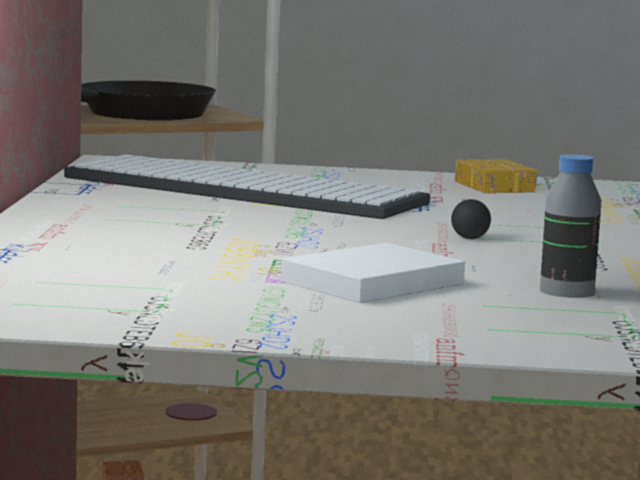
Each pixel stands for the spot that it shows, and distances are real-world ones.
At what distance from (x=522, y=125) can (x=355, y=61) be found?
589 millimetres

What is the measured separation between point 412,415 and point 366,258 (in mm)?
2588

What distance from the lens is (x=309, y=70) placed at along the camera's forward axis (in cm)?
547.9

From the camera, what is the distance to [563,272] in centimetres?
150.2

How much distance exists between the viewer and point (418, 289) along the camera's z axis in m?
1.500

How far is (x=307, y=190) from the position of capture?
1923mm

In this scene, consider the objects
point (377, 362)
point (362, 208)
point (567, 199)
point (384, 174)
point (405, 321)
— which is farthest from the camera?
point (384, 174)

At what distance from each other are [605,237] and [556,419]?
7.718 feet

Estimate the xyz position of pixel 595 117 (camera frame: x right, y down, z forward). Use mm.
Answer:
(862, -383, 5197)

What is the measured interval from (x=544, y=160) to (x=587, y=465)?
1.699 m

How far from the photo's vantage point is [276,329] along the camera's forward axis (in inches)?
53.07

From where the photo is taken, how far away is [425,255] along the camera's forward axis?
1.557 meters

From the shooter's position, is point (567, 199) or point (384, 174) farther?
point (384, 174)

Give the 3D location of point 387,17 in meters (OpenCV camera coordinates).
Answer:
(0.218, -0.718, 5.362)

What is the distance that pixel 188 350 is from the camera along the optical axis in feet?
4.194

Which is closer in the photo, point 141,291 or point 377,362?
point 377,362

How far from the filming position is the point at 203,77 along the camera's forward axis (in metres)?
5.607
